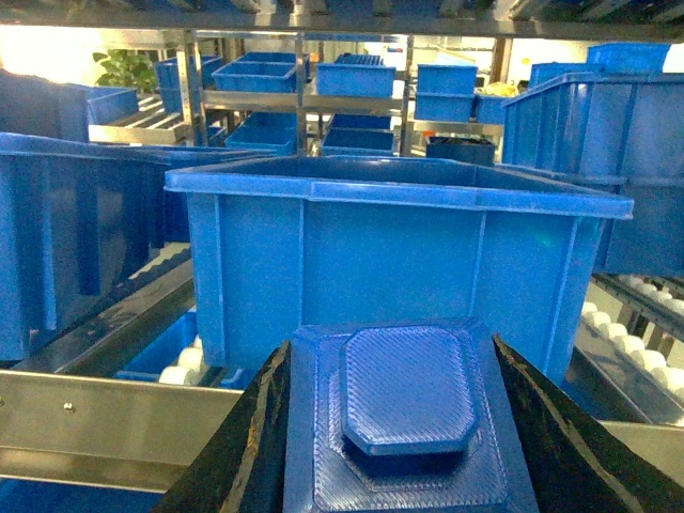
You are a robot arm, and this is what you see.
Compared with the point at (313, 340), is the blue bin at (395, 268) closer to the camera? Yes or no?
No

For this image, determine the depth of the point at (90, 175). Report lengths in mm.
About 422 millimeters

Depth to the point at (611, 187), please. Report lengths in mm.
About 707 millimeters

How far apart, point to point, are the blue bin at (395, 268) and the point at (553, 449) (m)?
About 0.263 meters

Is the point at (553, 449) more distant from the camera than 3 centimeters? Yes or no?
Yes

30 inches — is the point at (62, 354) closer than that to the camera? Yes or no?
Yes

